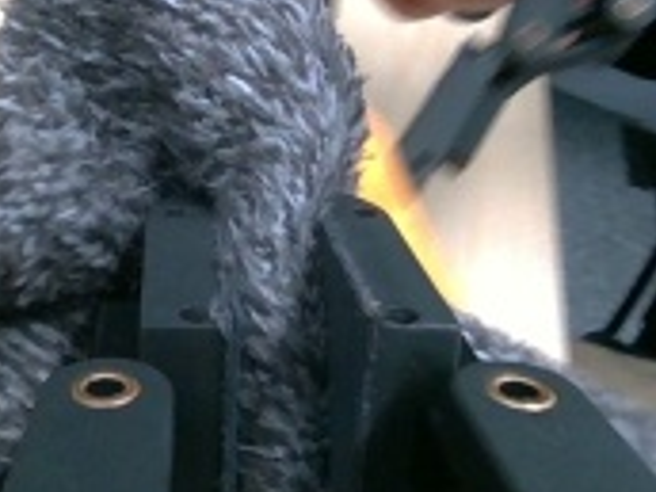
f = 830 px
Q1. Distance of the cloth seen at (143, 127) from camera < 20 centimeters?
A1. yes

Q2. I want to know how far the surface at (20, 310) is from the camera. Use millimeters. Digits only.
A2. 87

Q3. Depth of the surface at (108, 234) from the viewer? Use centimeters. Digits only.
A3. 8.6

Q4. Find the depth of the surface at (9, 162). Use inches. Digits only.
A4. 3.2

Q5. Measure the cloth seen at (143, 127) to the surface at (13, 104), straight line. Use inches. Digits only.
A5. 0.5

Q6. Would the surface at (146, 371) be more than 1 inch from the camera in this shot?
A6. yes

